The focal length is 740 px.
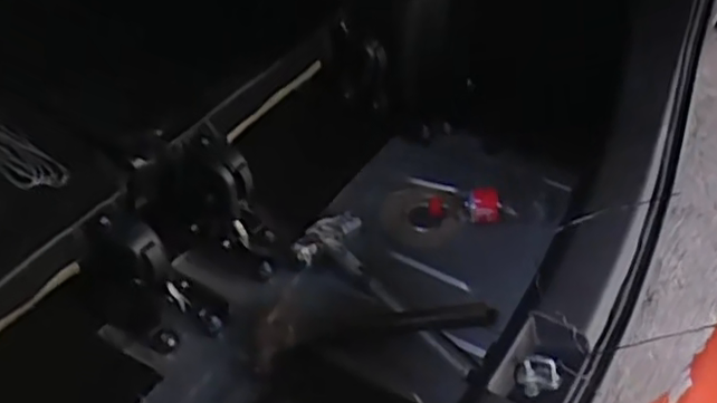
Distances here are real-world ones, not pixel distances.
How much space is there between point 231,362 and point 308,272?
171 mm

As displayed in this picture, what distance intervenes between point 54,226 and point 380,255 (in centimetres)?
44.2

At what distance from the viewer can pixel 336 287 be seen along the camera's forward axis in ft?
3.447

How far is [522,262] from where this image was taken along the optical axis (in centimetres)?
108.1

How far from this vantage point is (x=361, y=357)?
961 mm

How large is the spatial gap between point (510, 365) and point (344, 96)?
66.2 centimetres

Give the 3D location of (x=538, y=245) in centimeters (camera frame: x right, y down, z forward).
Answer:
(27.1, 6.5, 109.3)

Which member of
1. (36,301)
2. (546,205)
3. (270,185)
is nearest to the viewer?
(36,301)

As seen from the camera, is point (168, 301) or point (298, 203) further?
point (298, 203)

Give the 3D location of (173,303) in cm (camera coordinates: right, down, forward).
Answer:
(-25.1, 13.8, 101.3)

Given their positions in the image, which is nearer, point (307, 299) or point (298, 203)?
point (307, 299)

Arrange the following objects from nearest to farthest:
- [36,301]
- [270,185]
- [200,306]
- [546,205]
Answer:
[36,301]
[200,306]
[546,205]
[270,185]

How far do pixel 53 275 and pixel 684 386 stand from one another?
0.815 m

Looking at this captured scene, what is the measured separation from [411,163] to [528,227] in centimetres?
23.7

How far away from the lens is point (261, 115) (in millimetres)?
1371

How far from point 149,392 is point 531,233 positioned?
59.4cm

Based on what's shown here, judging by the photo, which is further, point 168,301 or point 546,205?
point 546,205

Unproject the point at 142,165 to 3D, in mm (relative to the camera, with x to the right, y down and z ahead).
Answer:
(-293, -48, 1016)

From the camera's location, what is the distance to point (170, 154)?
103.4 centimetres

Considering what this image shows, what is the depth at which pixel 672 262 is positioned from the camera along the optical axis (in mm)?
1873

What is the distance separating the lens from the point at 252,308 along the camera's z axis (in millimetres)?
1026

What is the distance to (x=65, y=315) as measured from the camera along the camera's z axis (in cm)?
98.7

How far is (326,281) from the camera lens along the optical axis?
3.464 ft
